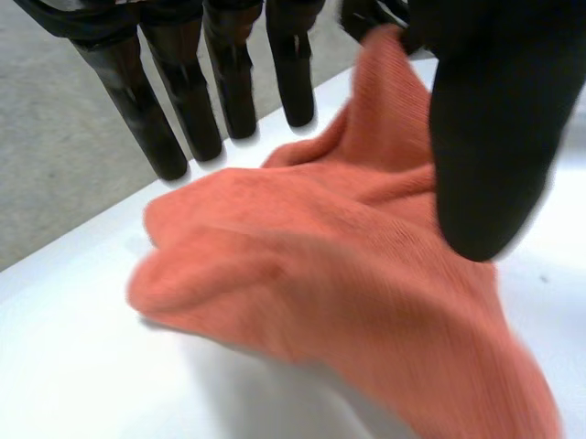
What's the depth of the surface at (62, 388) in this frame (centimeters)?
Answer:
34.7 centimeters.
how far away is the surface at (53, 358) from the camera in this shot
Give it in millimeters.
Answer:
383 millimeters.
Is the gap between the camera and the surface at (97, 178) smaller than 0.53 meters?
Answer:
No.
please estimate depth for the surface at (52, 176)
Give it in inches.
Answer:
24.7 inches.
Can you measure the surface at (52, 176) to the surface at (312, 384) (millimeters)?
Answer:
599 millimeters.
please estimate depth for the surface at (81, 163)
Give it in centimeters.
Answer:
64.8 centimeters.
